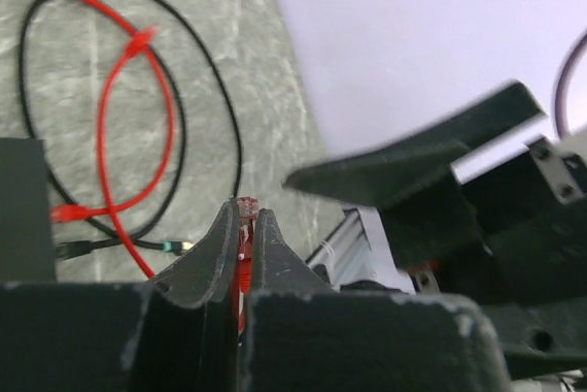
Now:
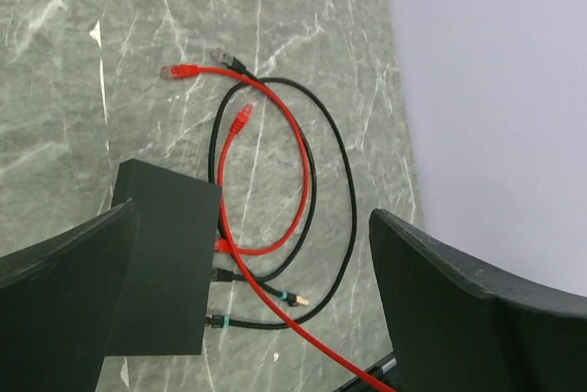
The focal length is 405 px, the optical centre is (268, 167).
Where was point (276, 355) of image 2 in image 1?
hidden
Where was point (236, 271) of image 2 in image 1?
[96, 238]
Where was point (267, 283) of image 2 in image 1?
[143, 238]
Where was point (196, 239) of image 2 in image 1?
[19, 217]
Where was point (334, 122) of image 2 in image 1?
[194, 29]
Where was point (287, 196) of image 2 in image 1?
[149, 130]
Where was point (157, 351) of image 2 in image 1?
out of view
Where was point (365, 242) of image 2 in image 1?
[255, 162]
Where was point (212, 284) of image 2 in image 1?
[63, 263]
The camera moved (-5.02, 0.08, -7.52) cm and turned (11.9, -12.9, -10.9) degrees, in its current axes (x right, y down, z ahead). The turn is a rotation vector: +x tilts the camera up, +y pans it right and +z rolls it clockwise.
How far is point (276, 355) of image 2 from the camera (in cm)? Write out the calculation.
In image 1: hidden, so can't triangulate
Depth by eye ≈ 45.4 cm
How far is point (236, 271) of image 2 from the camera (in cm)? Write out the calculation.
In image 1: (96, 238)
Lens distortion: small
Without the rotation = (96, 238) rotated by (-11.9, 12.9, 10.9) degrees = (172, 295)
Shift in x = 172 - 236 = -64 px
Pixels from centre = 172 - 268 = -96 px
Depth = (focal length * move right - pixels from centre * move ahead) / shift = (405 * (-5.02) - (-96) * (-7.52)) / (-64) = (-2033.1 - 721.92) / (-64) = -2755.02 / (-64) = 43.0 cm
